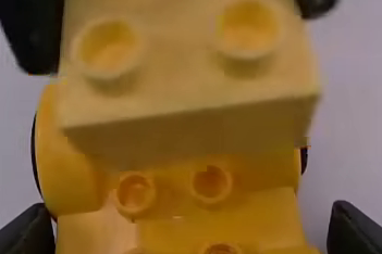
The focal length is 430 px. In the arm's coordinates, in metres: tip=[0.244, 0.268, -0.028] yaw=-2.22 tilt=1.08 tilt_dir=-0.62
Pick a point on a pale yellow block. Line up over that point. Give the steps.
Pale yellow block: at (188, 64)
Going straight down, the gripper lands at: (193, 228)
Offset right in the image ≈ 0.003 m
Offset up in the image ≈ 0.005 m
Image right, in the arm's axes = (cos(yaw), sin(yaw)) = (cos(-2.22), sin(-2.22)) = (-0.605, -0.797)
Image up, in the arm's axes = (-sin(yaw), cos(yaw)) = (0.797, -0.605)
Move = offset right · image right + offset up · image up = 0.003 · (-0.605, -0.797) + 0.005 · (0.797, -0.605) = (0.002, -0.005) m
New position = tip + move = (0.244, 0.268) + (0.002, -0.005) = (0.246, 0.263) m
Length of the move = √(0.002² + (-0.005)²) = 0.005 m
Lined up to begin with (within 0.02 m)? 0.005 < 0.02, so yes
